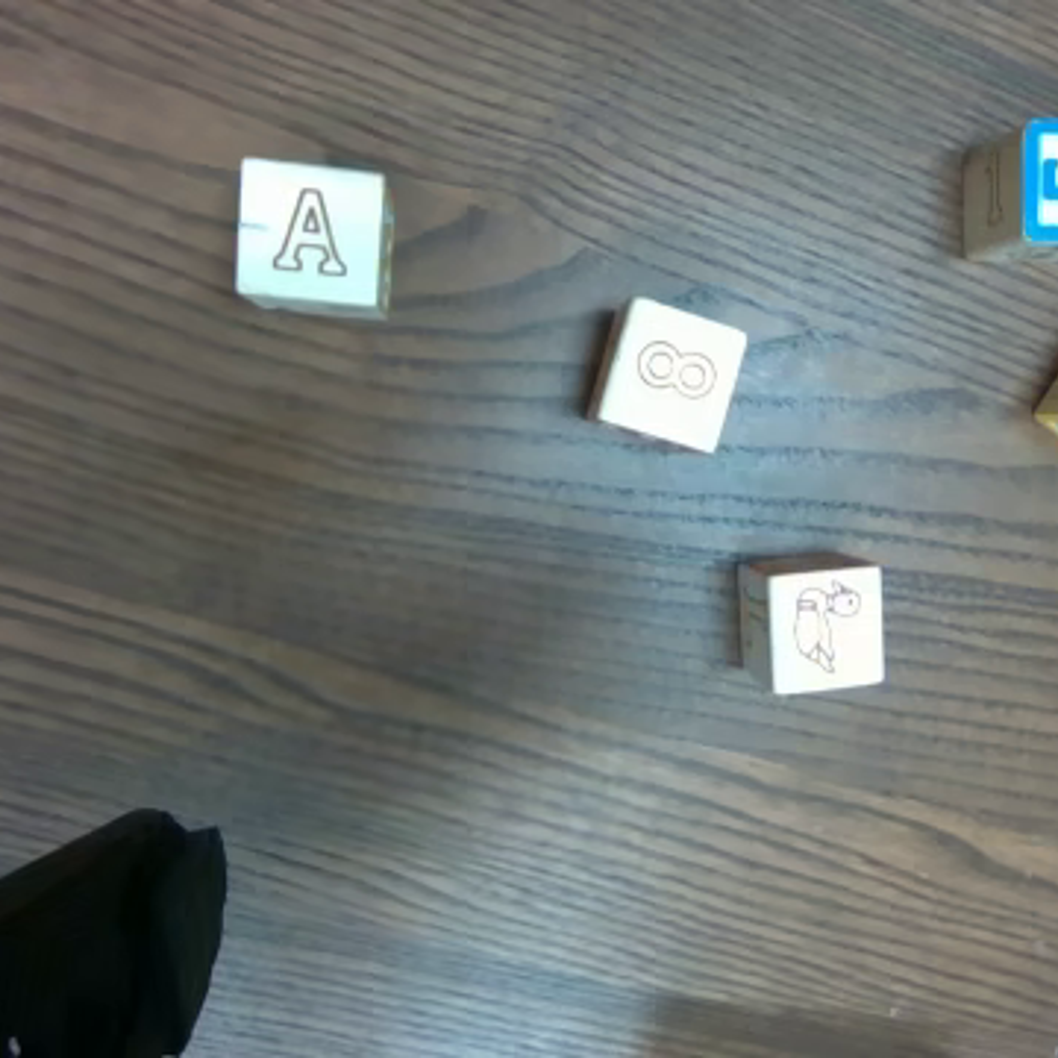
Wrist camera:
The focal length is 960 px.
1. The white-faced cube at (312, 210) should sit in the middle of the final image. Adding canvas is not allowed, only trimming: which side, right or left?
right
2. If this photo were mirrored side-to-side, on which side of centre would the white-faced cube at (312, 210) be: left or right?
right
